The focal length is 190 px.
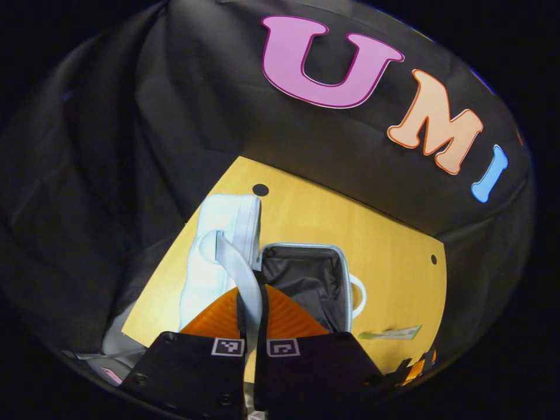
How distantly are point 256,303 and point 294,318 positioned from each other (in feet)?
0.092

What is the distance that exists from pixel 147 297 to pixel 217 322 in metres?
0.212

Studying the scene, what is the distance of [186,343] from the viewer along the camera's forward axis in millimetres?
55

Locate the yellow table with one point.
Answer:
(385, 256)

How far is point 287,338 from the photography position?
2.94 inches

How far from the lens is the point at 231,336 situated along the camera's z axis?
71 millimetres

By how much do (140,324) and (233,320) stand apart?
23.3 centimetres

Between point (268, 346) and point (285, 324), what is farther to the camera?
point (285, 324)

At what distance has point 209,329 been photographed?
0.245 feet

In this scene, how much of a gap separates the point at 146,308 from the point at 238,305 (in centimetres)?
21.2

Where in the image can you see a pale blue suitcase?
[216,256]

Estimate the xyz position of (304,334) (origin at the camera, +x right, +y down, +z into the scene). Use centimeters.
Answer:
(1.6, 7.4, 7.7)

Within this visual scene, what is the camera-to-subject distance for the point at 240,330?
7.9cm

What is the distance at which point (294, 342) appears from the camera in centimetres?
6.5

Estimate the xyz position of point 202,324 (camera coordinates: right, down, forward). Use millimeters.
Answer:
(-41, 72, 78)

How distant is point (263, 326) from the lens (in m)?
0.084

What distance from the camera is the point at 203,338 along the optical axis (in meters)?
0.061
